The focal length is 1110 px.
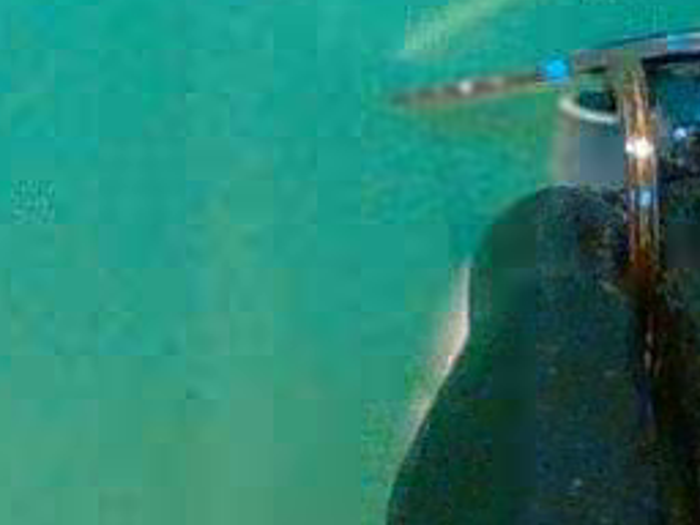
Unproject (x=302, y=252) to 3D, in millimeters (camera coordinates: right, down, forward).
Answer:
(-5, -1, 134)

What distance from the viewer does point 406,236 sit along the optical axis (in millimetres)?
129

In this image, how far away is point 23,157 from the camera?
13.6 cm

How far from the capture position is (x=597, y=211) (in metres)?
0.091

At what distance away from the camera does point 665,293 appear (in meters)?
0.078

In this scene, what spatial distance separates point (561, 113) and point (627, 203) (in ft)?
0.069

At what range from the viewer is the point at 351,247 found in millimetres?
132

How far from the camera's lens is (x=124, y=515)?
0.168 m

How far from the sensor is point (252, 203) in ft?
0.433

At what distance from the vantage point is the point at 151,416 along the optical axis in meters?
0.155

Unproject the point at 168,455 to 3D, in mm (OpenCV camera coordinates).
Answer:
(-24, 26, 159)

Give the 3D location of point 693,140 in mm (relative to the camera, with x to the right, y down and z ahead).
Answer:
(33, -12, 103)

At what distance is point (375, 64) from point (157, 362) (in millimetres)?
53

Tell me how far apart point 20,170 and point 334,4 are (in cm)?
4.5

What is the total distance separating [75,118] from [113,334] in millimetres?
31

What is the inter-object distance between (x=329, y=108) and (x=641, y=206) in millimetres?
43

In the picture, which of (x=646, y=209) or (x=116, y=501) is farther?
(x=116, y=501)

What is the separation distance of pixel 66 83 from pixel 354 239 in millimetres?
36

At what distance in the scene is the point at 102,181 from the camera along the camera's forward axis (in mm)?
135
